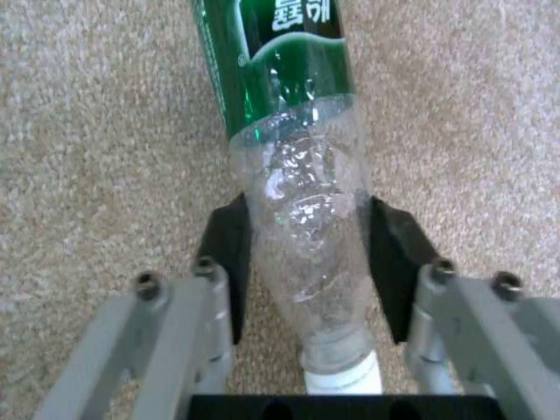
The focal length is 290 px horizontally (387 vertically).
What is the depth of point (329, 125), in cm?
10.2
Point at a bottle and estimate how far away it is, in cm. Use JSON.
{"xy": [277, 56], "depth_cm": 9.7}
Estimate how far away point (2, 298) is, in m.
0.119
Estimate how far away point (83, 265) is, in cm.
12.8
